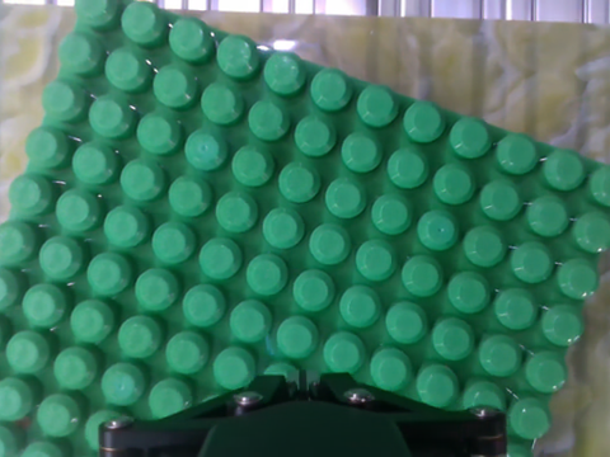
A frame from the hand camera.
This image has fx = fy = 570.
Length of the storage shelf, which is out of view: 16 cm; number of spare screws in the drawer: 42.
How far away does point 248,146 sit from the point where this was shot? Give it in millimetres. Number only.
370
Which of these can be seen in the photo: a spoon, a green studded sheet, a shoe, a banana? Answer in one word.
Sheet
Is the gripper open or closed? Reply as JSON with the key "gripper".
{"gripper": "closed"}
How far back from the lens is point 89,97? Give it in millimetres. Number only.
374
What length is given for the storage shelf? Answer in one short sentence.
The storage shelf is given as 16 cm long.
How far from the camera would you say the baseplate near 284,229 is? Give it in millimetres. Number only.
367
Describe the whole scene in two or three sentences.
A green sheet covered in rows of round, raised studs fills most of the view, lying at an angle on a shiny, yellowish patterned surface. Part of a dark gripper reaches in from the bottom edge. A strip of light, metallic-looking bars runs along the top.
